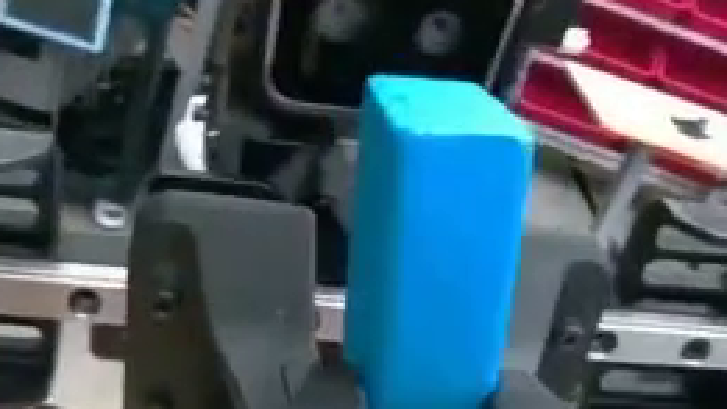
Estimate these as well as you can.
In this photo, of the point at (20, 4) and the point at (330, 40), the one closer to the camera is the point at (330, 40).
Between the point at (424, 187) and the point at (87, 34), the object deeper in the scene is the point at (87, 34).
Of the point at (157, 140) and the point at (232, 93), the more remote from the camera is the point at (157, 140).
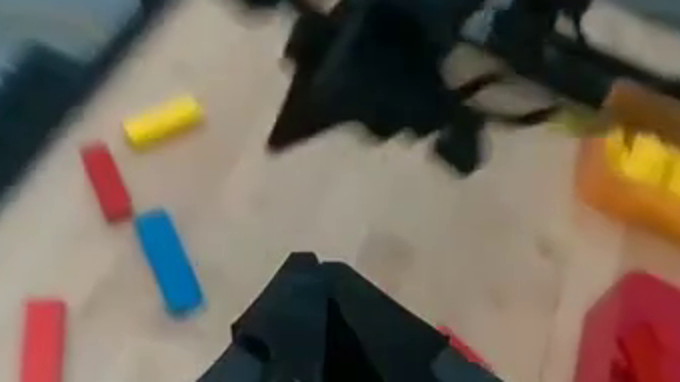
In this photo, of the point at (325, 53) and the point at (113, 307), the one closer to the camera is the point at (325, 53).
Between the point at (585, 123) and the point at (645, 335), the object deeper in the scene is the point at (585, 123).
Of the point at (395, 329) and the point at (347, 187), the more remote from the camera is the point at (347, 187).
